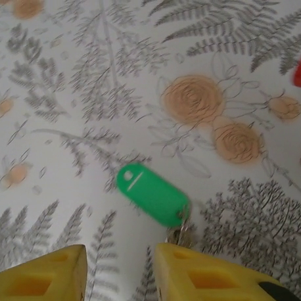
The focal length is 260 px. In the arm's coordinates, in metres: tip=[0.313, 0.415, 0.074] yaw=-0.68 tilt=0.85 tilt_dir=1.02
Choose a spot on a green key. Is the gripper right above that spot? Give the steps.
Green key: pixel (152, 187)
Where the gripper would land: (134, 259)
Offset right in the image: about 0.012 m
Offset up in the image: about 0.039 m
Image right, in the arm's axes = (cos(yaw), sin(yaw)) = (cos(-0.68), sin(-0.68)) = (0.778, -0.629)
Image up, in the arm's axes = (-sin(yaw), cos(yaw)) = (0.629, 0.778)
Move = offset right * image right + offset up * image up = 0.012 * (0.778, -0.629) + 0.039 * (0.629, 0.778) = (0.034, 0.023) m
Goal = tip + move = (0.313, 0.415) + (0.034, 0.023) = (0.347, 0.438) m
Length of the move = sqrt(0.034^2 + 0.023^2) = 0.041 m
Lined up (within 0.02 m)? 0.041 >= 0.02, so no
